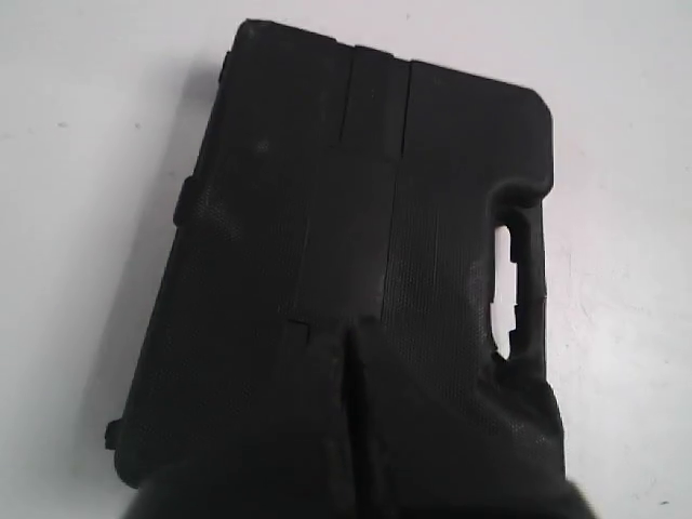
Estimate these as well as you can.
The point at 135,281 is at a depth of 12.2 in.
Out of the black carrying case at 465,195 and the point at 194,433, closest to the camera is the point at 194,433.
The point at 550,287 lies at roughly 14.5 in from the camera.
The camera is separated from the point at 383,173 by 11.9 in.
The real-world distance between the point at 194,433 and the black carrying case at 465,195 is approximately 7.5 in.
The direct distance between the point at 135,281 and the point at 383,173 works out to 6.1 in.
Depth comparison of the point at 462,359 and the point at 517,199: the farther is the point at 517,199.
